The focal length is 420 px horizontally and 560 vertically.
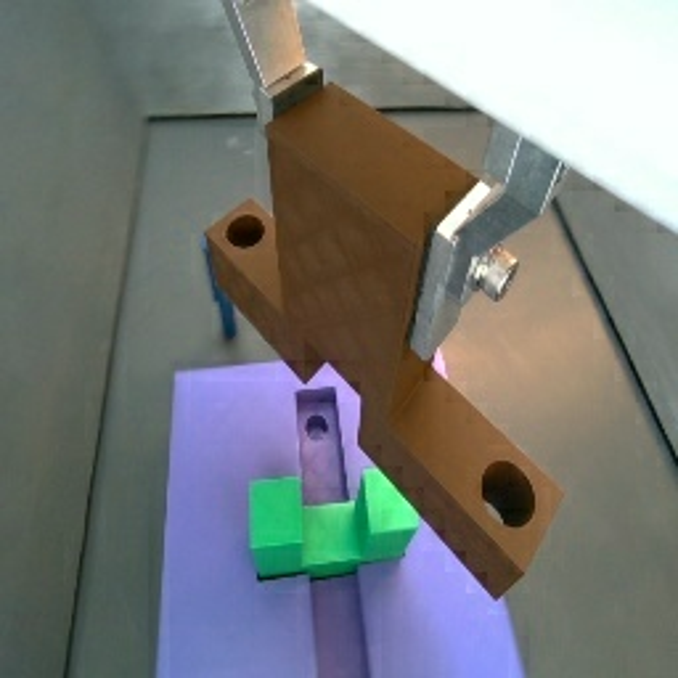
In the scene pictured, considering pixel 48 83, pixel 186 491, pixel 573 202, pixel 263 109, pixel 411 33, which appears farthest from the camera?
pixel 573 202

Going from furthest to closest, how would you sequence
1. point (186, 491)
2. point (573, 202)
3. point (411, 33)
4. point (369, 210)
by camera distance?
point (573, 202), point (186, 491), point (369, 210), point (411, 33)

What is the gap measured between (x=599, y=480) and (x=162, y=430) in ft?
1.326

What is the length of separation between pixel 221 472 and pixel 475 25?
287 millimetres

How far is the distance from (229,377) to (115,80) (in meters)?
0.392

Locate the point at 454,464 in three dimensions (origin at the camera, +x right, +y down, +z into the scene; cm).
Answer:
(5.0, 3.7, 16.7)

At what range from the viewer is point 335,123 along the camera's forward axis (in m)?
0.144

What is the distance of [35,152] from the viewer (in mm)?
405

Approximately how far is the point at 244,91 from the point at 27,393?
16.08 inches

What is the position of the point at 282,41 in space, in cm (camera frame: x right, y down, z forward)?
(-1.7, -7.8, 14.2)

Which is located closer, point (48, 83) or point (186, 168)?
point (48, 83)

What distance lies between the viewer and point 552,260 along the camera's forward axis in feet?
1.646

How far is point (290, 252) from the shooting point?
17.0 cm

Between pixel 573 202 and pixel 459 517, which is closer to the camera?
pixel 459 517

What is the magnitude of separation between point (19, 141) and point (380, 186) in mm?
425

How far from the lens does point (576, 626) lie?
1.068 ft

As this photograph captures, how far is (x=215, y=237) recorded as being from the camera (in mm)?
227

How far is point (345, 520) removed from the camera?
0.290 metres

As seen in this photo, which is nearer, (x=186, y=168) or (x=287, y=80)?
(x=287, y=80)

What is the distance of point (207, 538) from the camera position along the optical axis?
288mm

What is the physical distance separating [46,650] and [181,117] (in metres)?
0.499

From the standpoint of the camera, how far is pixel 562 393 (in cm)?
41.9

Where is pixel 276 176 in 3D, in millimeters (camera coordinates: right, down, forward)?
(-20, -46, 152)
